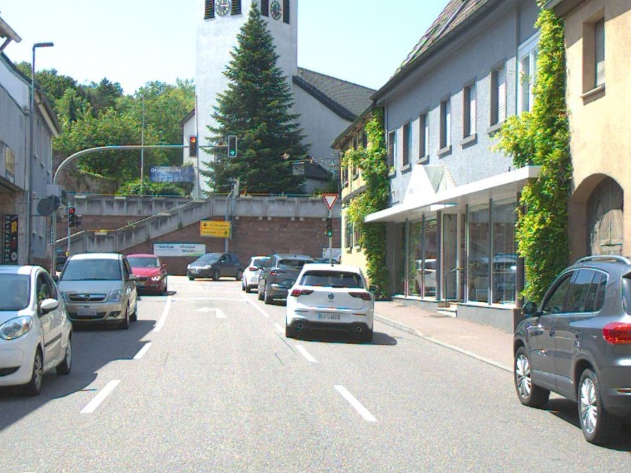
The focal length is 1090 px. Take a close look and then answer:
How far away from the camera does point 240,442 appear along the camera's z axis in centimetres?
906

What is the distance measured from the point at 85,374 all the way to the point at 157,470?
7037 millimetres

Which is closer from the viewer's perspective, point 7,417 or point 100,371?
point 7,417

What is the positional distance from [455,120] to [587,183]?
963cm

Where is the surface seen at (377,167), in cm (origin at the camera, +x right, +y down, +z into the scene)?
(209, -225, 3700)

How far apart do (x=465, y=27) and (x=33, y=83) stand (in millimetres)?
17268

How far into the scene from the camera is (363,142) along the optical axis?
1676 inches

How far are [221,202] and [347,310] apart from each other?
53966 millimetres

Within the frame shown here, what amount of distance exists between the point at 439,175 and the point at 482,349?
29.6 feet

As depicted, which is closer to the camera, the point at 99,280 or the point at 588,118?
the point at 588,118

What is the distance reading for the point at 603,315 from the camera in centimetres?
1011

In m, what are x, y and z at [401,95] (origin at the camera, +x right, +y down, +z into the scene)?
(2.76, -4.33, 35.08)

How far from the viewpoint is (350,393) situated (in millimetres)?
12865

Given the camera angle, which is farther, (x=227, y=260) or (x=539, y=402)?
(x=227, y=260)

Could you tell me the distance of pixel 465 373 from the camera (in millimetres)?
15886

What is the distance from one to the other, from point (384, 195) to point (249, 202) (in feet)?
125

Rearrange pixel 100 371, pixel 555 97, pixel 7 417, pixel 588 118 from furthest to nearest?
pixel 555 97
pixel 588 118
pixel 100 371
pixel 7 417

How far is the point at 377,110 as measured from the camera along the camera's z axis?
37745mm

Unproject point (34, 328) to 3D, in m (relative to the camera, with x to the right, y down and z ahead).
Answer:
(-3.30, 1.04, 12.70)

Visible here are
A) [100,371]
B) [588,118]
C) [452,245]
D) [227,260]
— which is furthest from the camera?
[227,260]

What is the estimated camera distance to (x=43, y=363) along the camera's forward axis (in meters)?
12.6

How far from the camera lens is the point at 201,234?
241ft

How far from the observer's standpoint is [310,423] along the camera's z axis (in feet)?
33.7
